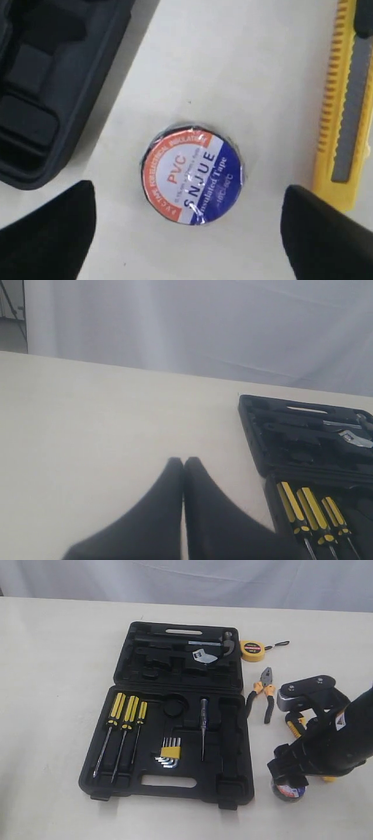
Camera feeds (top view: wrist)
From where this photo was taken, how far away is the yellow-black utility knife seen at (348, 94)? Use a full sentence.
Looking through the camera, the yellow-black utility knife seen at (348, 94) is about 0.159 m away.
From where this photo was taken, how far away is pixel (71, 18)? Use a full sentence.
Looking through the camera, pixel (71, 18) is about 0.160 m away.
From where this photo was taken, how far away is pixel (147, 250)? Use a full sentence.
Looking through the camera, pixel (147, 250) is about 0.190 m away.
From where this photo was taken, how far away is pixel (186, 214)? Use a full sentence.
Looking through the camera, pixel (186, 214) is about 0.166 m away.
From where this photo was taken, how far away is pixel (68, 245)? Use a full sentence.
Looking through the camera, pixel (68, 245) is about 0.088 m away.
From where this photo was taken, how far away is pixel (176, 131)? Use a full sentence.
Looking through the camera, pixel (176, 131) is about 0.160 m away.
